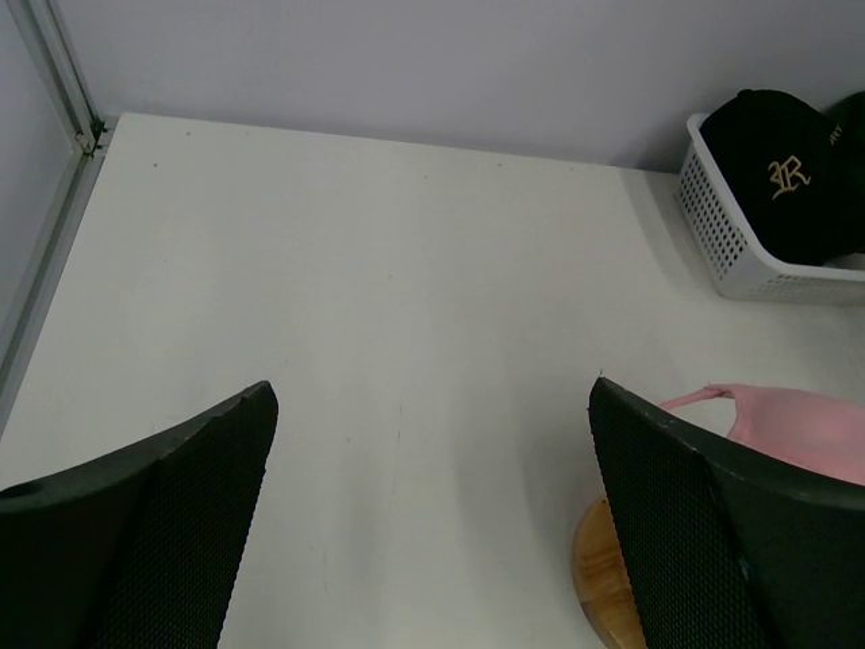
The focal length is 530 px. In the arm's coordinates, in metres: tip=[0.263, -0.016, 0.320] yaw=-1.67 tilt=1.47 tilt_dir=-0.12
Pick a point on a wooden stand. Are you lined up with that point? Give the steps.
Wooden stand: pixel (595, 568)
Spot straight below the gripper: (358, 570)
Gap right in the image ≈ 0.191 m
Gap up in the image ≈ 0.004 m
Image right, in the arm's axes = (cos(yaw), sin(yaw)) = (cos(-1.67), sin(-1.67)) = (-0.099, -0.995)
Image up, in the arm's axes = (-sin(yaw), cos(yaw)) = (0.995, -0.099)
Move = gap right × image right + gap up × image up = 0.191 × (-0.099, -0.995) + 0.004 × (0.995, -0.099) = (-0.015, -0.190) m
Goal = tip + move = (0.263, -0.016) + (-0.015, -0.190) = (0.248, -0.206) m
Length of the move = √((-0.015)² + (-0.190)²) = 0.191 m
Lined up (within 0.02 m)? 0.191 ≥ 0.02, so no
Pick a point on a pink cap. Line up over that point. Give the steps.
Pink cap: pixel (798, 426)
Spot straight below the gripper: (358, 570)
Gap right in the image ≈ 0.224 m
Gap up in the image ≈ 0.044 m
Image right, in the arm's axes = (cos(yaw), sin(yaw)) = (cos(-1.67), sin(-1.67)) = (-0.099, -0.995)
Image up, in the arm's axes = (-sin(yaw), cos(yaw)) = (0.995, -0.099)
Move = gap right × image right + gap up × image up = 0.224 × (-0.099, -0.995) + 0.044 × (0.995, -0.099) = (0.022, -0.227) m
Goal = tip + move = (0.263, -0.016) + (0.022, -0.227) = (0.285, -0.243) m
Length of the move = √(0.022² + (-0.227)²) = 0.228 m
Lined up already (within 0.02 m)? 0.228 ≥ 0.02, so no
